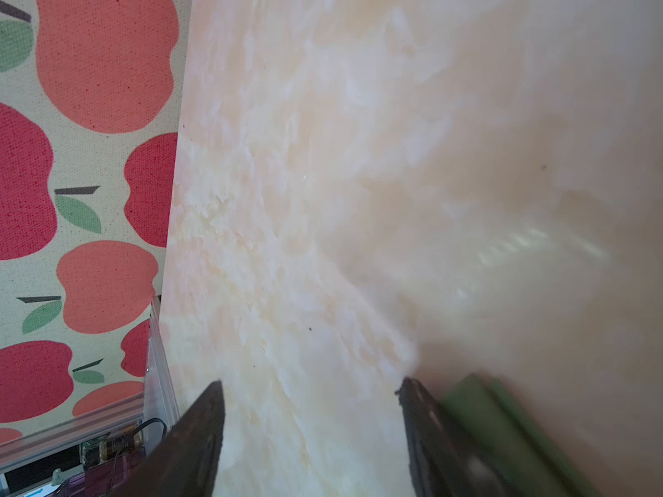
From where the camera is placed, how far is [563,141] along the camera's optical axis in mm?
70

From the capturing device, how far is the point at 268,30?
160 millimetres

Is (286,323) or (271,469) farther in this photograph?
(271,469)

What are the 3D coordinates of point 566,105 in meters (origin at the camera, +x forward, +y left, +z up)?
(0.069, -0.055, 0.032)

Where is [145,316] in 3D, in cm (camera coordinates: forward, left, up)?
(50.7, 35.4, -12.0)

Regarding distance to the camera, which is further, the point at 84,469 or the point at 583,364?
the point at 84,469

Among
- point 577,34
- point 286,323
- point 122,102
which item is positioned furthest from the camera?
point 122,102

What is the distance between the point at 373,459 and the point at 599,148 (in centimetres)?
12.4

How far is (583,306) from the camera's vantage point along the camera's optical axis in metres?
0.070

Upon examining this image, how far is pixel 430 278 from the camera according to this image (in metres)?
0.097

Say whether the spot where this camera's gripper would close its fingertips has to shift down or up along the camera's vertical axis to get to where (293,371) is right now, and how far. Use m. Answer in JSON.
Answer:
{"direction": "down", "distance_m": 0.019}

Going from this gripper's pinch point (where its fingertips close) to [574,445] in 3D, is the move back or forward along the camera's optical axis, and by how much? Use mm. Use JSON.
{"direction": "back", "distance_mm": 23}

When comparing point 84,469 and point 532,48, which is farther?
point 84,469

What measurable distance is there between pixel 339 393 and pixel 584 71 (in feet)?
0.435

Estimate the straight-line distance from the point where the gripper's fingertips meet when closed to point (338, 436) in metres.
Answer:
0.054

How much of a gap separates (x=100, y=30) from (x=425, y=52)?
36.8 centimetres

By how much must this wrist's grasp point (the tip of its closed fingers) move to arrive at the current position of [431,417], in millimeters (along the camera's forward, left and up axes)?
(-18, -34, 4)

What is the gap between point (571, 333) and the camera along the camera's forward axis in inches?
2.82

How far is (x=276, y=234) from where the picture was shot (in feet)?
0.545

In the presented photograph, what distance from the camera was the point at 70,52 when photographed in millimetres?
266

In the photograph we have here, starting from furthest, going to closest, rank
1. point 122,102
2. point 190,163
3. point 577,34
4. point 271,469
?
1. point 122,102
2. point 190,163
3. point 271,469
4. point 577,34

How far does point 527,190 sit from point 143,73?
40.9 cm

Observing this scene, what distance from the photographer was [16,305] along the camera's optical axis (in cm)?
36.4

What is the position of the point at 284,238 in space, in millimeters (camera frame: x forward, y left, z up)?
(160, 28, 6)

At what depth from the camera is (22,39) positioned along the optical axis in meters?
0.242

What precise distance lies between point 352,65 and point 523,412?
126 millimetres

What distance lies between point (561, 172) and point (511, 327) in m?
0.039
